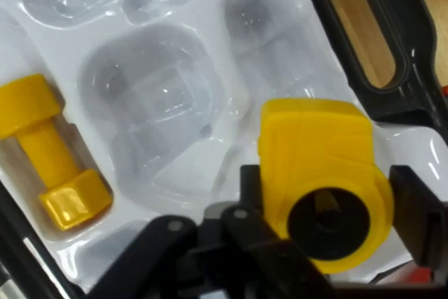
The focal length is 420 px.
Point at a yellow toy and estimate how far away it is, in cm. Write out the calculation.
Location: (18, 107)
Endpoints: (6, 84), (84, 220)
Size in pixels = √((84 − 6)² + (220 − 84)²) = 157 px
Physical size ≈ 6.5 cm
Distance = focal length × physical size / size in pixels = 420 × 6.5 / 157 = 17.4 cm
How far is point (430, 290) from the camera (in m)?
0.096
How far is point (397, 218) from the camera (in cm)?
15.8
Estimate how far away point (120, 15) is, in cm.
19.0
